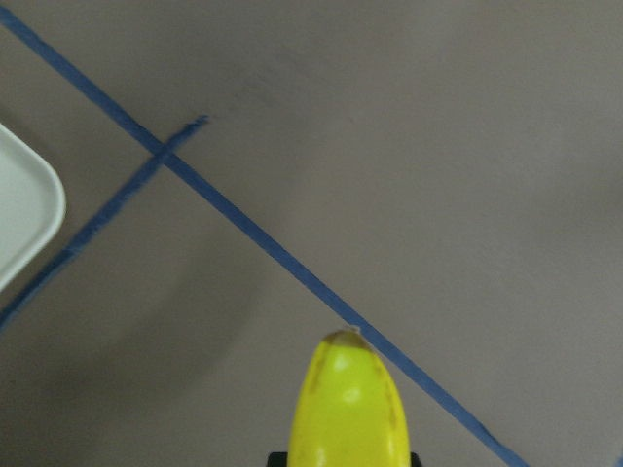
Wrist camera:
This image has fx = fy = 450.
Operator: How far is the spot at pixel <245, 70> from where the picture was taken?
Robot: 12.5 inches.
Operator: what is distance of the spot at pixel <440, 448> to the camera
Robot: 12.3 inches.
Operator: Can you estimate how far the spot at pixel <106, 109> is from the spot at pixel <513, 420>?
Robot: 14.0 inches.
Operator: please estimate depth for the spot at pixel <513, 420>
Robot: 12.8 inches.
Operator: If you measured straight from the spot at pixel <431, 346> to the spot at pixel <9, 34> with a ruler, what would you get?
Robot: 13.8 inches.
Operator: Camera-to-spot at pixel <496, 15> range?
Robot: 14.3 inches.
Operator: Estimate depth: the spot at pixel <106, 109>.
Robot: 11.7 inches.
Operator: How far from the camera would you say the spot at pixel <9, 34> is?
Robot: 11.4 inches.
